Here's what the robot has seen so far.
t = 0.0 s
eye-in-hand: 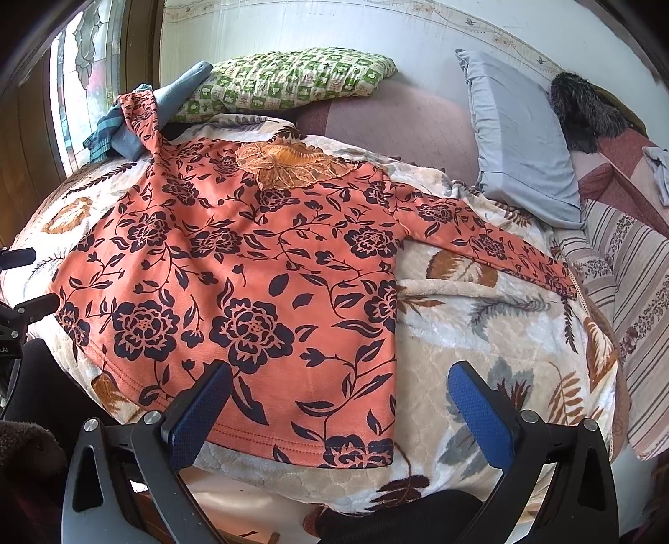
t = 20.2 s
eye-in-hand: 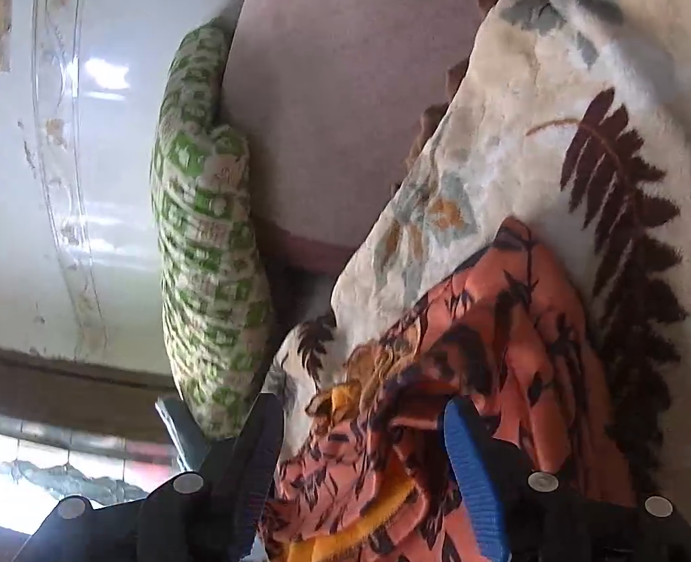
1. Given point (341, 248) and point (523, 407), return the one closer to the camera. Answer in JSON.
{"result": "point (523, 407)"}
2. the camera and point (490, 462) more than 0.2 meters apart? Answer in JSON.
{"result": false}
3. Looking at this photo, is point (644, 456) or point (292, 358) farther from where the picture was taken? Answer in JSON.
{"result": "point (292, 358)"}
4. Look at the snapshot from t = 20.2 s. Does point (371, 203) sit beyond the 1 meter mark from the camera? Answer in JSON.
{"result": false}
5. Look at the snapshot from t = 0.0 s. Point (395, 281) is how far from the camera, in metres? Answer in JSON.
{"result_m": 0.298}
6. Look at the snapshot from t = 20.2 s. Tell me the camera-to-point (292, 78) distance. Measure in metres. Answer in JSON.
{"result_m": 0.366}
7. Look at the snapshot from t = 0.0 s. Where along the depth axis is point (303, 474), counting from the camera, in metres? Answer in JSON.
{"result_m": 0.175}
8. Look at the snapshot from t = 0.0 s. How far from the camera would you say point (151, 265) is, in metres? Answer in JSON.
{"result_m": 0.228}
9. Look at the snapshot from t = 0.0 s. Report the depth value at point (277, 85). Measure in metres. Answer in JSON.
{"result_m": 0.494}
